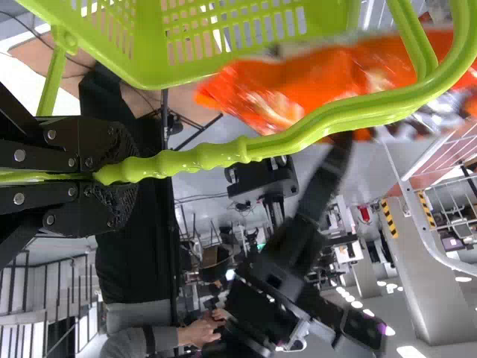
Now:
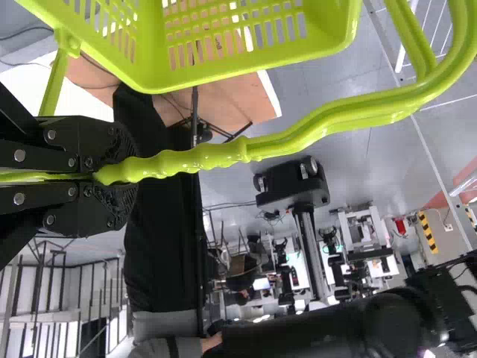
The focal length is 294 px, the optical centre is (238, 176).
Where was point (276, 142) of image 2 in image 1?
moved
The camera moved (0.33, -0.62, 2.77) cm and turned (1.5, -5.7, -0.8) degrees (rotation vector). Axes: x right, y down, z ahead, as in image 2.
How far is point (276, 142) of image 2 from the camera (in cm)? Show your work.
Same point in image 1: it moved, so can't triangulate
Depth ≈ 16.4 cm
